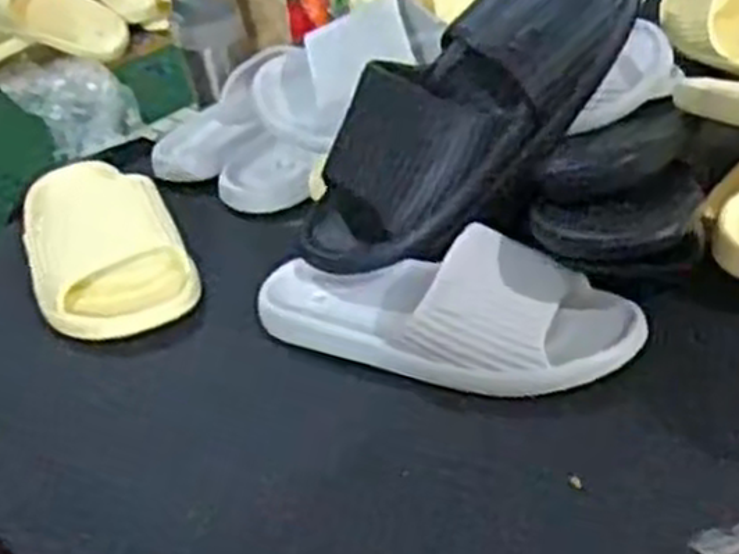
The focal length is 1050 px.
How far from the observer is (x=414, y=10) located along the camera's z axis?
84.4 centimetres

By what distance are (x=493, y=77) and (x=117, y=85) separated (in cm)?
76.5

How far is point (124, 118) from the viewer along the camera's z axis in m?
1.341

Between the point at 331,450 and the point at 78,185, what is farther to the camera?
the point at 78,185

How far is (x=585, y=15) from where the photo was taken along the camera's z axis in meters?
0.722

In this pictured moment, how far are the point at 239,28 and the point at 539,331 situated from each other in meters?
0.565

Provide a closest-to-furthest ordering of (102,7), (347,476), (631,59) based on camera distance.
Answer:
1. (347,476)
2. (631,59)
3. (102,7)

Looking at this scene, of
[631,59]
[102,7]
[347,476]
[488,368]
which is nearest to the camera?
[488,368]

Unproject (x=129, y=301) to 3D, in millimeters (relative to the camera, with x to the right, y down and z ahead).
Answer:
(-168, 16, 789)

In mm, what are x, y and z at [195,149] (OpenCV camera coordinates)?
(-152, -115, 959)

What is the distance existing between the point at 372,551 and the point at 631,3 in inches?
16.43

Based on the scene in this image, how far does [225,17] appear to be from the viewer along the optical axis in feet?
3.500

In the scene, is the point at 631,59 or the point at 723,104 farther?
the point at 631,59

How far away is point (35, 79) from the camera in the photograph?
1.422m

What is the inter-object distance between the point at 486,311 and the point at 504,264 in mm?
35

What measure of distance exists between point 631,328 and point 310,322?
0.221 metres

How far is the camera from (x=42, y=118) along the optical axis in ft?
4.318

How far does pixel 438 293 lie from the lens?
2.201 ft

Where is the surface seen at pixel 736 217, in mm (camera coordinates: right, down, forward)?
(247, -40, 679)

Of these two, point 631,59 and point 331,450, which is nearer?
point 331,450

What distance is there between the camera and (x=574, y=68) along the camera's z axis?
72.2 centimetres

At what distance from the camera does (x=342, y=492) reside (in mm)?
729

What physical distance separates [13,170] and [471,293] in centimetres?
70.1
